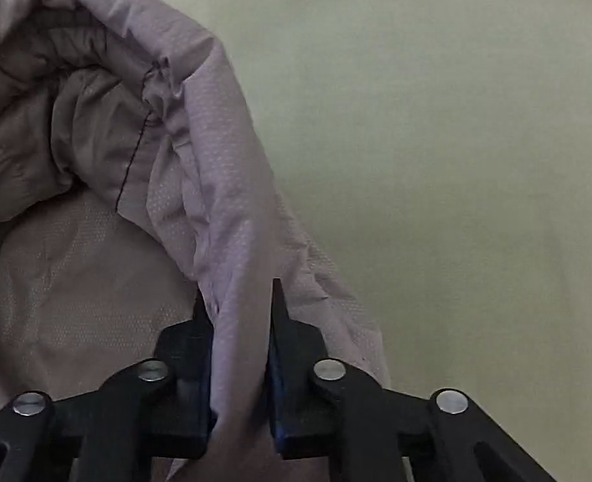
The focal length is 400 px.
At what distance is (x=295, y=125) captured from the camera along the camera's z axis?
219 millimetres

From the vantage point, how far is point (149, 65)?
119 millimetres

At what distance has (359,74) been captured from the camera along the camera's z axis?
0.24 m

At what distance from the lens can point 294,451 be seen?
6.9 cm

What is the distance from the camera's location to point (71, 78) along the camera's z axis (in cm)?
14.0

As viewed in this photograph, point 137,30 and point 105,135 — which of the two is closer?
point 137,30

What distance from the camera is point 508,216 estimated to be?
0.20 meters

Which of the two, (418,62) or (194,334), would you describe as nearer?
(194,334)

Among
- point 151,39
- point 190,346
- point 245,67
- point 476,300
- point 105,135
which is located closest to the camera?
point 190,346

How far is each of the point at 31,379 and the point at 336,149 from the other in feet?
0.66

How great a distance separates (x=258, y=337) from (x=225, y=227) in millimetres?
28

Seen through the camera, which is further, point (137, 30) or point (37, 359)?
point (37, 359)

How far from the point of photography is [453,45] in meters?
0.25

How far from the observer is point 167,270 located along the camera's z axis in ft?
0.58

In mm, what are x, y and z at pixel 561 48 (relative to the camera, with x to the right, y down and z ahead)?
(237, -150, 257)

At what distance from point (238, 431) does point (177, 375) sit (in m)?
0.02

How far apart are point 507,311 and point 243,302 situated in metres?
0.15

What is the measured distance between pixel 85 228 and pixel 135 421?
0.15m

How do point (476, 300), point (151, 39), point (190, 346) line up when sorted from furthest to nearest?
point (476, 300), point (151, 39), point (190, 346)

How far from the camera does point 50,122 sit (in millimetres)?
151

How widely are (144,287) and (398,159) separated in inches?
5.77

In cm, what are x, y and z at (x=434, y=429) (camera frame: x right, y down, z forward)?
(2.9, 3.8, 7.1)

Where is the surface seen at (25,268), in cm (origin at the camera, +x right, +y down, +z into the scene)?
(-14.1, 1.9, 17.6)
